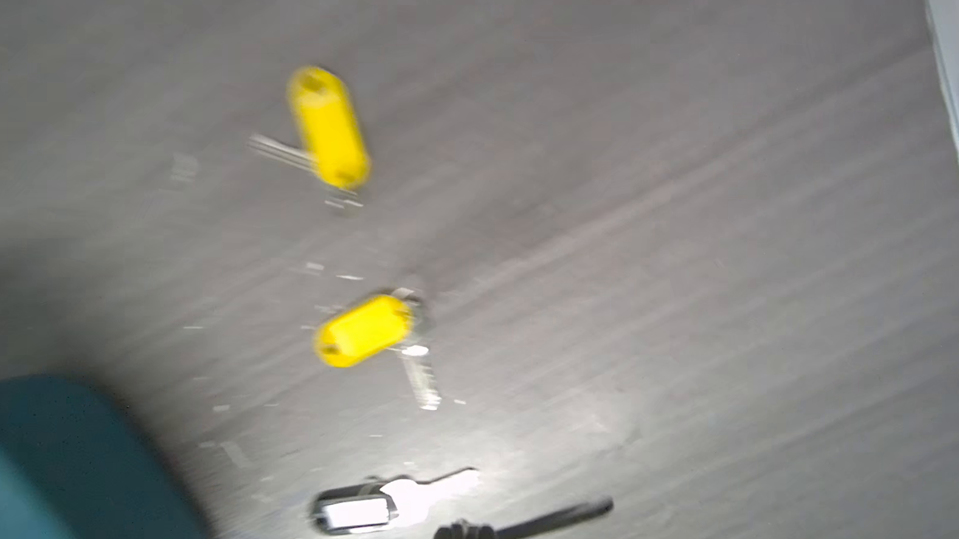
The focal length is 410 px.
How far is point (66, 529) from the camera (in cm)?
16.0
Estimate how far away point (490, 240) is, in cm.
19.8
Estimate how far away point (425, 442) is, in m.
0.217
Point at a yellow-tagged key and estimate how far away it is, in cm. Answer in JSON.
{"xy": [318, 94], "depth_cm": 18.5}
